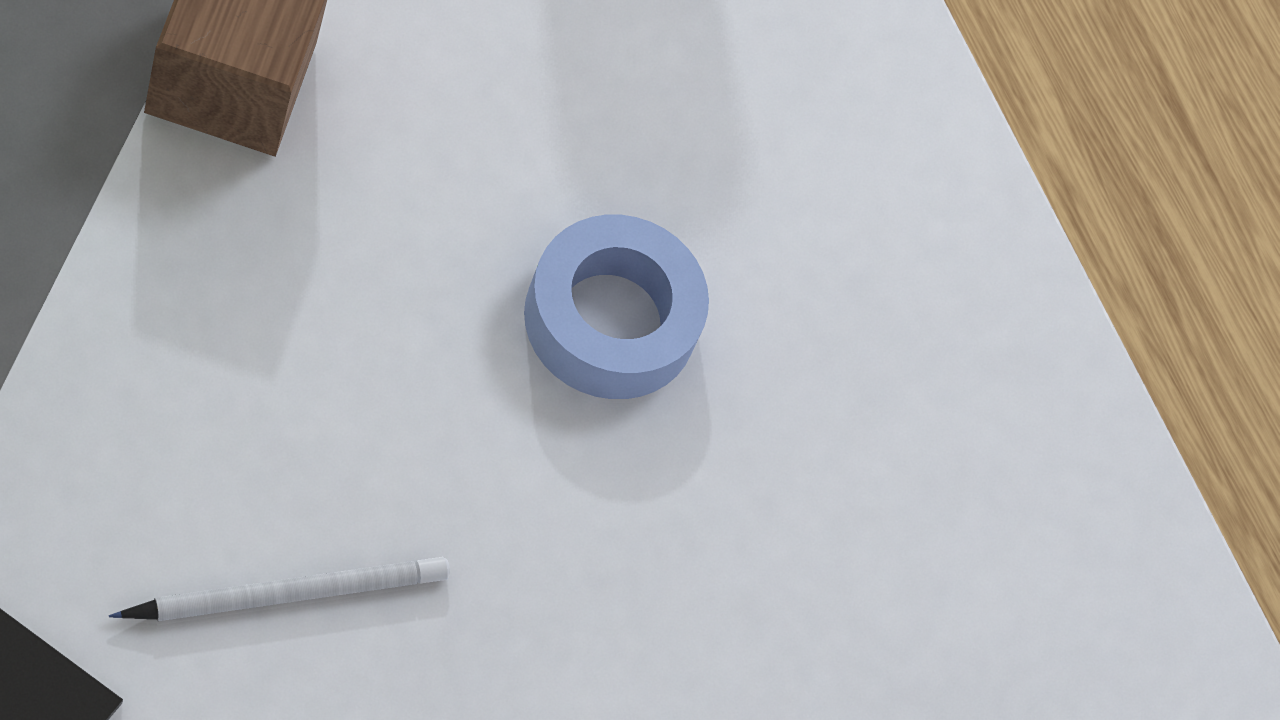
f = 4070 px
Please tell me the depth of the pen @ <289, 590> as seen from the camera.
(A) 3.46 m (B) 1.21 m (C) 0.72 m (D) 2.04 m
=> B
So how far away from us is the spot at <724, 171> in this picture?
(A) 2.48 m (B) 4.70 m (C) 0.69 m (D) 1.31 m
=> D
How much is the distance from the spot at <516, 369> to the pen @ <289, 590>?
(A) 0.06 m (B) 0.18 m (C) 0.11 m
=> C
